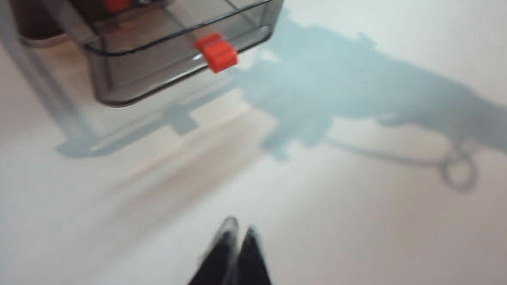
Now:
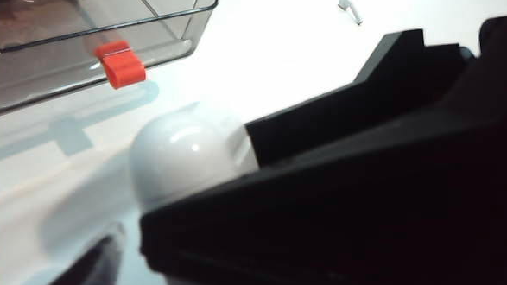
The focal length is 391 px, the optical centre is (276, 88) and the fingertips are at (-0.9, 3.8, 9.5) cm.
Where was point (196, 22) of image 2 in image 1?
[271, 9]
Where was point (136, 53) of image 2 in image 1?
[227, 42]
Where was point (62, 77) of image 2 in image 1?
[173, 69]
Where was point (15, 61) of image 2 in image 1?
[136, 60]
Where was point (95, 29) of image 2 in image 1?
[194, 25]
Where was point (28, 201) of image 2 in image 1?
[157, 173]
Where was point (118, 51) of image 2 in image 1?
[214, 42]
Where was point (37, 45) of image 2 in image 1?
[158, 43]
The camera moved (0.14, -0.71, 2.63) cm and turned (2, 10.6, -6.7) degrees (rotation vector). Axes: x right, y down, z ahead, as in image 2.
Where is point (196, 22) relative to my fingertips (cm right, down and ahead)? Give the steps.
Match in image 1: (271, 9)
Lens distortion: small
With the camera's turn undone = (271, 9) rotated by (-2, -10.6, 6.7) degrees = (207, 18)
Shift in x = 207 − 196 = 11 px
Pixels from centre = 207 − 276 = -69 px
Depth = (focal length × move right − pixels from centre × move ahead) ÷ shift = (391 × 0.14 − (-69) × 2.63) ÷ 11 = (54.74 − (-181.47)) ÷ 11 = 236.21 ÷ 11 = 21.5 cm
Right of the camera = (x − centre x) × depth ÷ focal length = (196 − 276) × 21.5 ÷ 391 = -4.4 cm
Down from the camera = (y − centre y) × depth ÷ focal length = (22 − 88) × 21.5 ÷ 391 = -3.6 cm
Offset = (right, down, depth) − fingertips = (-4.4, -3.6, 21.5) − (-0.9, 3.8, 9.5) = (-3.5, -7.4, 12.0) cm
Between the fingers? no
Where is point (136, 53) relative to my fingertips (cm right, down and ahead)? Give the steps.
Match in image 1: (227, 42)
Lens distortion: small, but there's too little parallax to triangulate reliably
Estimated depth ≈ 20.4 cm
Right of the camera = (x − centre x) × depth ÷ focal length = (136 − 276) × 20.4 ÷ 391 = -7.3 cm
Down from the camera = (y − centre y) × depth ÷ focal length = (53 − 88) × 20.4 ÷ 391 = -1.8 cm
Offset = (right, down, depth) − fingertips = (-7.3, -1.8, 20.4) − (-0.9, 3.8, 9.5) = (-6.4, -5.6, 10.9) cm
Between the fingers? no
